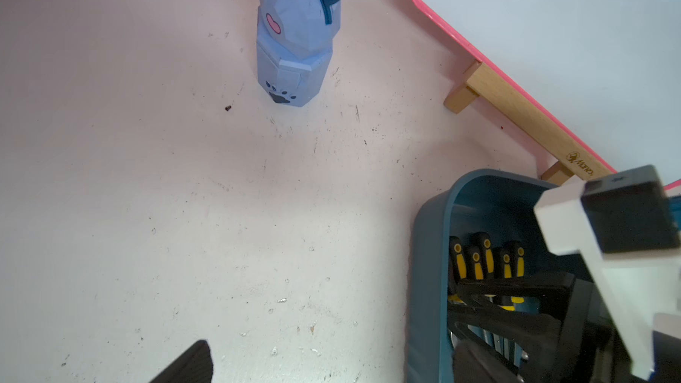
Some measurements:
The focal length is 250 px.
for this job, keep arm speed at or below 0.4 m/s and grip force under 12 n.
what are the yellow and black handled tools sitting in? they're in the dark blue-teal bin.
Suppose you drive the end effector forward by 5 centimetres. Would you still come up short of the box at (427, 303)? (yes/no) Yes
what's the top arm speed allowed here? the arm speed can't go over 0.4 m/s.
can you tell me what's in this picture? it's a scuffed white surface with a teal bin of yellow and black handled tools, a faceted light blue object with a paw print on it, and a pink-edged white board on a wooden stand, with dark gripper parts at the edge.
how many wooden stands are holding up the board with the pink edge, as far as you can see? just one
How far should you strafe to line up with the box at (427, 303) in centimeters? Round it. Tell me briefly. Around 8 centimetres right.
